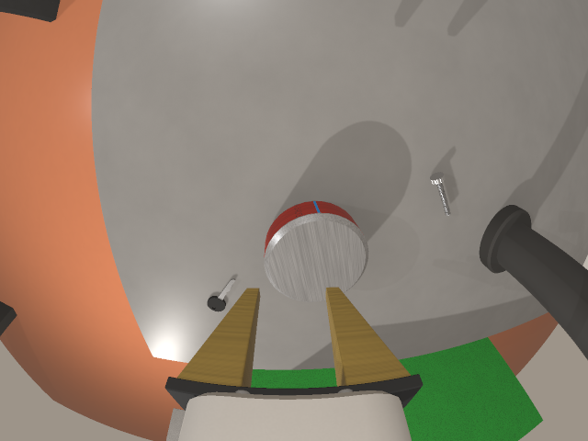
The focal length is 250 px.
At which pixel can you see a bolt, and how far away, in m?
(437, 180), 0.192 m

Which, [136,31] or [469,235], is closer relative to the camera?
[136,31]

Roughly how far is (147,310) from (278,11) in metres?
0.328

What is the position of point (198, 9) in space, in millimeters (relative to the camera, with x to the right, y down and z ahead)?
(-74, -164, 134)

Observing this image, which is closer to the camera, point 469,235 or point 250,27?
point 250,27

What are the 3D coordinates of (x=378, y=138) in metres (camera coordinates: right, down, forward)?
(0.069, -0.067, 0.188)

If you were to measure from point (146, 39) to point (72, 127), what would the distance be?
1156mm

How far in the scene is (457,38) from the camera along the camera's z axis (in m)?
0.149

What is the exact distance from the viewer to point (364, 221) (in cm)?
21.8

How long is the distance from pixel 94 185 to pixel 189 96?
114.0cm

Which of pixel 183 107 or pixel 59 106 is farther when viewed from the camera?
pixel 59 106

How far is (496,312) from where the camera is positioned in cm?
31.1

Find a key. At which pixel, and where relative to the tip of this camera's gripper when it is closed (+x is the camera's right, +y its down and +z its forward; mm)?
(220, 299), offset (-76, 41, 102)

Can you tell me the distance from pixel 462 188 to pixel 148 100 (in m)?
0.300

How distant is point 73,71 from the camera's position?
0.668 m

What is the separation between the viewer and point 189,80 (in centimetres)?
15.9

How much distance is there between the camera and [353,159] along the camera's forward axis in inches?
7.65

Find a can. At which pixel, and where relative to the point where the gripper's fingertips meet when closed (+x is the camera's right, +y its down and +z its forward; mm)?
(314, 251), offset (16, -18, 48)

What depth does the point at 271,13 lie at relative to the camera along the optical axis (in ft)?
0.465

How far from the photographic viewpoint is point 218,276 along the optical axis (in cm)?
23.1
